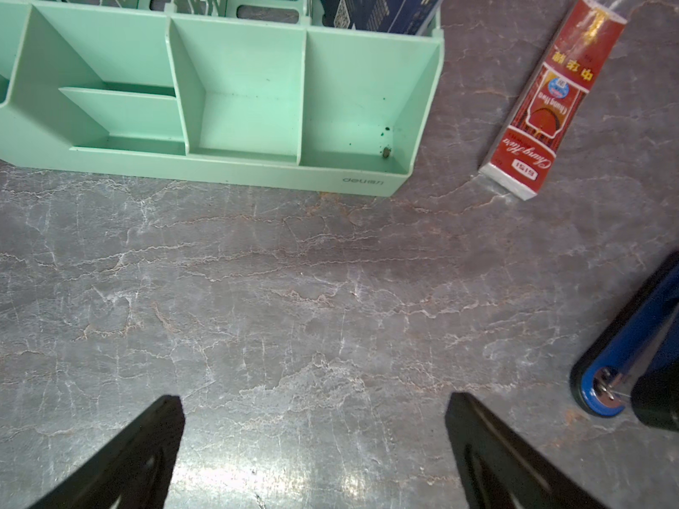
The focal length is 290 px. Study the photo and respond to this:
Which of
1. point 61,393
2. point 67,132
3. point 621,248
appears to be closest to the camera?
point 67,132

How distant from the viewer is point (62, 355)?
201mm

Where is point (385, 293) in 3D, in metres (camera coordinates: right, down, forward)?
(0.036, 0.030, 0.243)

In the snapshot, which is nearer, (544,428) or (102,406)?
(102,406)

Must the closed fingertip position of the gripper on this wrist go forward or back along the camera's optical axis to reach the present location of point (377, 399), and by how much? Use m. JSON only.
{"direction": "forward", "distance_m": 0.136}

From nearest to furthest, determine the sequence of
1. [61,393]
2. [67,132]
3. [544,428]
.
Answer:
[67,132]
[61,393]
[544,428]

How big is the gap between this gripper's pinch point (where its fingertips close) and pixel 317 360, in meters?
0.137

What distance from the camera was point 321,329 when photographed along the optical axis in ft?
0.762

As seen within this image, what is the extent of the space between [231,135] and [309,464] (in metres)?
0.243

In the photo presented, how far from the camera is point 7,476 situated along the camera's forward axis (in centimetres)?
18.6

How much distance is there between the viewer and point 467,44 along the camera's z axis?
0.935ft

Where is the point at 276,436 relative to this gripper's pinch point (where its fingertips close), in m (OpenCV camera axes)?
(-0.040, 0.081, 0.122)

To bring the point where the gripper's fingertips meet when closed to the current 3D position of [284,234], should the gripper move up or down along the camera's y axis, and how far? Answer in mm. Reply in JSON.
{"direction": "up", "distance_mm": 65}

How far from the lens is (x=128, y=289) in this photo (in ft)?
0.704

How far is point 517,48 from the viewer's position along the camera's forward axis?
0.292 metres

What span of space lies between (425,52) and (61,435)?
0.357 metres

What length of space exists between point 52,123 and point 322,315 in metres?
0.222

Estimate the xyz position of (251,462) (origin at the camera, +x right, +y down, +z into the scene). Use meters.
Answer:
(-0.067, 0.146, 0.212)

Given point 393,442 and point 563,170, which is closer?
point 393,442

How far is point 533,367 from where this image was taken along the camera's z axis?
0.827 ft

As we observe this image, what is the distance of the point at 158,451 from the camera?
7.9 centimetres

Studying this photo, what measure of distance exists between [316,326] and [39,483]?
228 mm

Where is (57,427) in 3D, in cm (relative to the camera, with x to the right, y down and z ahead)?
(-21.2, 12.2, 19.5)

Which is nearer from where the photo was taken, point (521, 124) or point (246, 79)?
point (246, 79)

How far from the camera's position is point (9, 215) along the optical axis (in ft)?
0.682

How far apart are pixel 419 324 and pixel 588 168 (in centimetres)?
20.9

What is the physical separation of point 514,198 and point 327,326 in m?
0.196
